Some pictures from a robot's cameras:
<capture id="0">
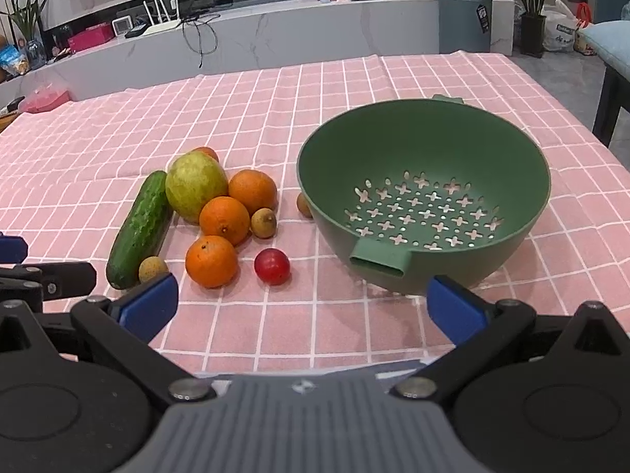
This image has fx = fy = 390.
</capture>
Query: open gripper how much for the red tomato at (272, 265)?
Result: 1.1 inches or so.
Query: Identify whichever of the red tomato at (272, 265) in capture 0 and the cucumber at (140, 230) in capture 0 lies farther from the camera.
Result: The cucumber, I'd say.
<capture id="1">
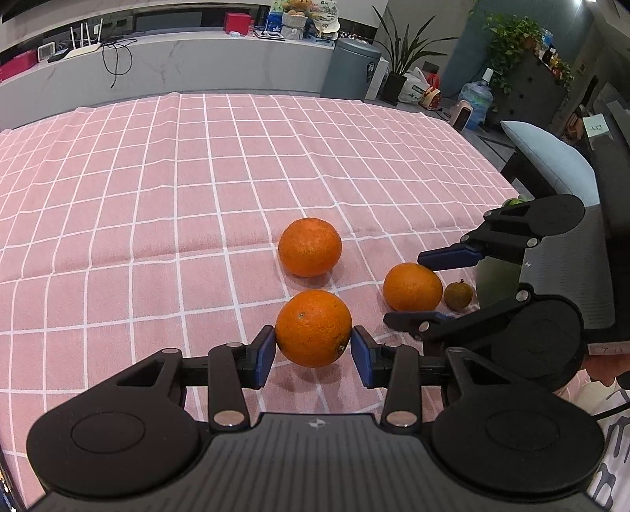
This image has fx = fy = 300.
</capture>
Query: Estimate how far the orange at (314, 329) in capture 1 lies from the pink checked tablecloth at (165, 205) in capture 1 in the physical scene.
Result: About 7.3 inches.
